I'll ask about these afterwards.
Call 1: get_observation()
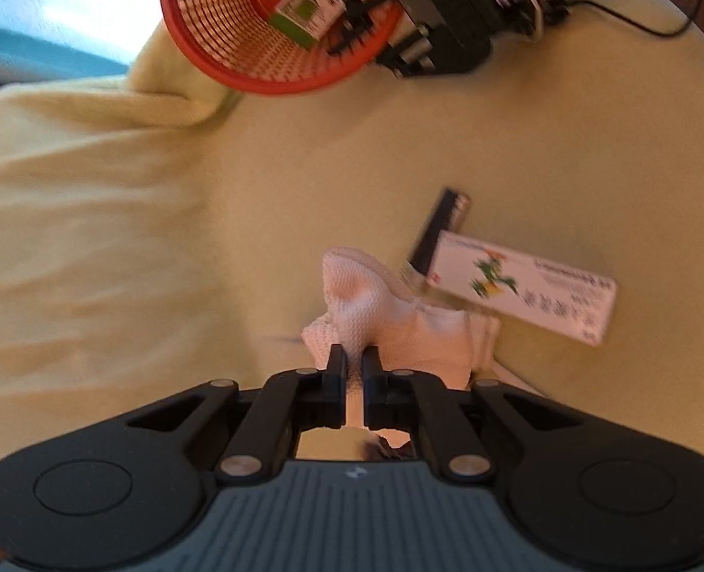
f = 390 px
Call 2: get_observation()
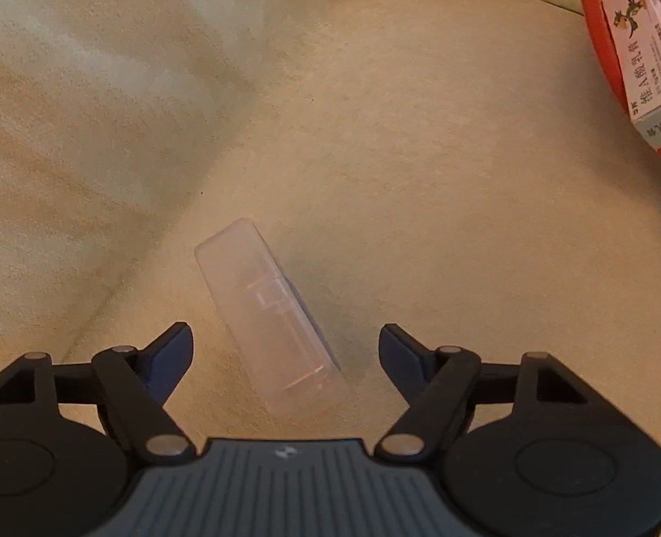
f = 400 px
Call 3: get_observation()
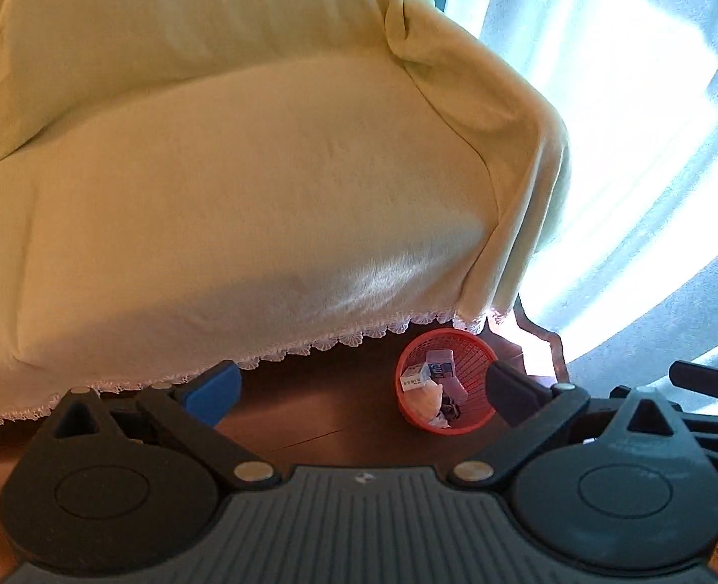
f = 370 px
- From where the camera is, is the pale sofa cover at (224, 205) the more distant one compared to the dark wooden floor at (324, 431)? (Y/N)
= N.
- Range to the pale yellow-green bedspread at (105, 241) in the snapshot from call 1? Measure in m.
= 0.354
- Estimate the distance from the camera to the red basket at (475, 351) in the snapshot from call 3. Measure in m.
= 0.714
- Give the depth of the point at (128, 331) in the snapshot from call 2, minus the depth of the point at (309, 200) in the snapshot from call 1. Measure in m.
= -0.149
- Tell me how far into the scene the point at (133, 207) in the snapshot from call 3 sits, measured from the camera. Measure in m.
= 0.452
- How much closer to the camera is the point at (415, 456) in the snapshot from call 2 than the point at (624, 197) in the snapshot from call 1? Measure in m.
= 0.130
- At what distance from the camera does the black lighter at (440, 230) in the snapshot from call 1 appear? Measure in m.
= 0.272
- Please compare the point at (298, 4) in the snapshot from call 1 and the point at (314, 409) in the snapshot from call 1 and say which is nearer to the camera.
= point at (314, 409) in the snapshot from call 1
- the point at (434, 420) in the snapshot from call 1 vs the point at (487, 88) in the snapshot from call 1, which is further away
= point at (487, 88) in the snapshot from call 1
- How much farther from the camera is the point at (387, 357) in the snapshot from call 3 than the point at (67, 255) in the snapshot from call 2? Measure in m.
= 0.587
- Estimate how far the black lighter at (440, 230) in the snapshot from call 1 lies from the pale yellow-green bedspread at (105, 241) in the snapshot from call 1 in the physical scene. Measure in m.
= 0.340
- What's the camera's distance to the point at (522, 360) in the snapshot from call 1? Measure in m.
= 0.234
